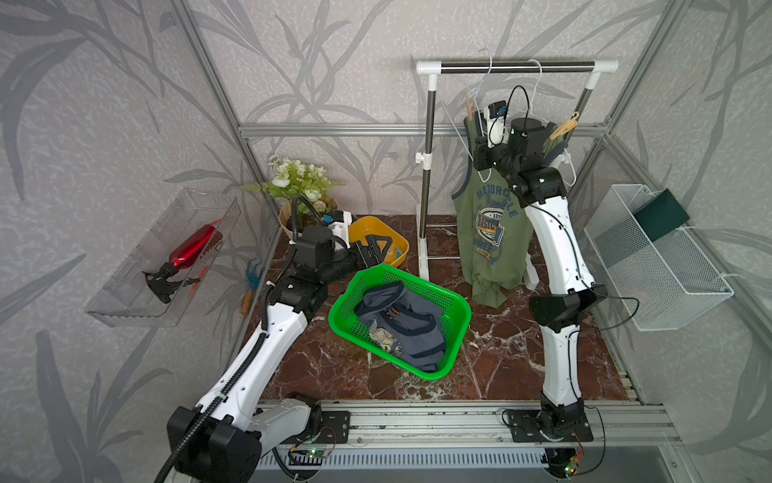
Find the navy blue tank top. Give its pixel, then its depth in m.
(409, 326), 0.814 m
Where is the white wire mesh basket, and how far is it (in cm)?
(683, 288), 59.1 cm
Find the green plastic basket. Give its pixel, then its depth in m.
(455, 309), 0.885 m
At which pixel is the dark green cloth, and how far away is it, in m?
(658, 220), 0.709 m
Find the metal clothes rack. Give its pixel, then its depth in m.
(593, 68), 0.644 m
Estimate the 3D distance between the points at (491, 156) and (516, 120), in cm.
10.0
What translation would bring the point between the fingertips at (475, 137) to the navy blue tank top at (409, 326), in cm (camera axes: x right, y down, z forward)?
-17.0, 50.3, 4.7
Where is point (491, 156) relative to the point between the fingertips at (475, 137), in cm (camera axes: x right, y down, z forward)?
1.3, 7.7, -9.7
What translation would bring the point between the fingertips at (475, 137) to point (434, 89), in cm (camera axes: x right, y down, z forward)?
-11.5, -8.0, -8.7
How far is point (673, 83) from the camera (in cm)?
75.3
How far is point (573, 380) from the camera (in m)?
0.630
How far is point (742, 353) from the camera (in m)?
0.603
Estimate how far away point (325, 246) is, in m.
0.556
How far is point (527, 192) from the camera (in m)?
0.567
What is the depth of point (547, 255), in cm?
56.4
